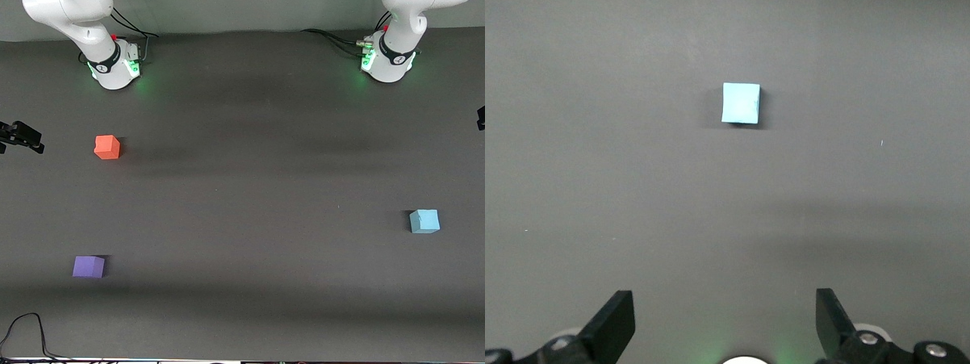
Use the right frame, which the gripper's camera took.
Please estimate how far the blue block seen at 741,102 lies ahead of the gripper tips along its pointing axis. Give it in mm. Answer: ~352 mm
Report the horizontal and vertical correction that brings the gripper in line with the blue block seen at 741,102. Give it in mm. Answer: 2 mm right, 174 mm up
